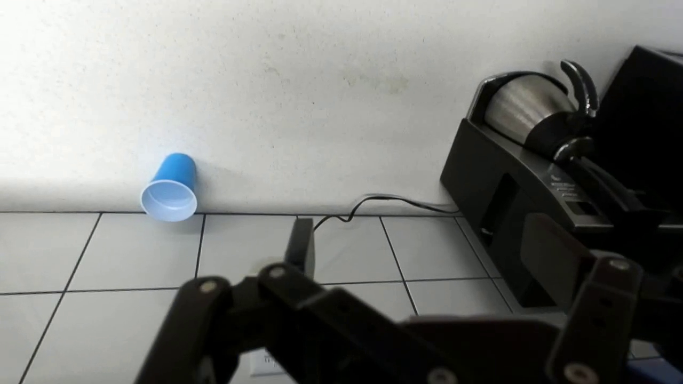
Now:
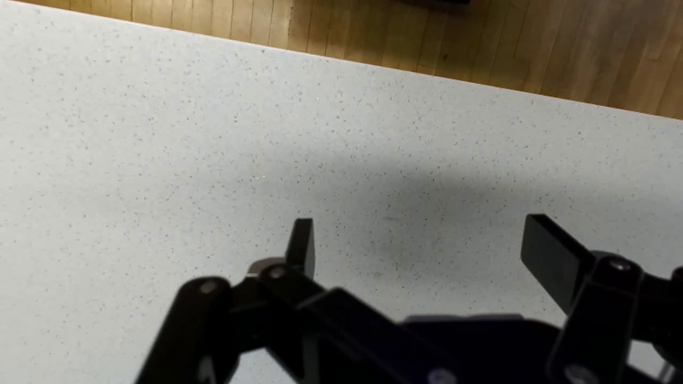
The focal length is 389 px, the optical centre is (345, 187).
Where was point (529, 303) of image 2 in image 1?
[386, 55]
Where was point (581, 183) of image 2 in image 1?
out of view
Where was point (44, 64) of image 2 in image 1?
out of view
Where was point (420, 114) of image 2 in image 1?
out of view
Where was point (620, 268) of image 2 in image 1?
on the gripper
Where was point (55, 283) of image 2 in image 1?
[43, 51]
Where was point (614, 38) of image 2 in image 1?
out of view
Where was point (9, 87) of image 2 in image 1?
out of view
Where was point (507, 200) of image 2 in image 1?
out of view
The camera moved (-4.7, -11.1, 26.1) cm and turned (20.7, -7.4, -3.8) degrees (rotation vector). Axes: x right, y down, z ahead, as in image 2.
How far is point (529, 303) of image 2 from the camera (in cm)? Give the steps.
In image 1: (386, 55)
Lens distortion: small
Corrected for the turn = (386, 55) rotated by (-20.7, 7.4, 3.8) degrees = (439, 204)
Shift in y = 204 - 303 = -99 px
Pixels from centre = 204 - 187 = 17 px
Depth = (focal length * move down - pixels from centre * move ahead) / shift = (389 * (-11.1) - 17 * 26.1) / (-99) = (-4317.9 - 443.7) / (-99) = -4761.6 / (-99) = 48.1 cm
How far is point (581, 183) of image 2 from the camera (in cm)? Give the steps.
In image 1: out of view, so can't triangulate
Depth ≈ 43.6 cm
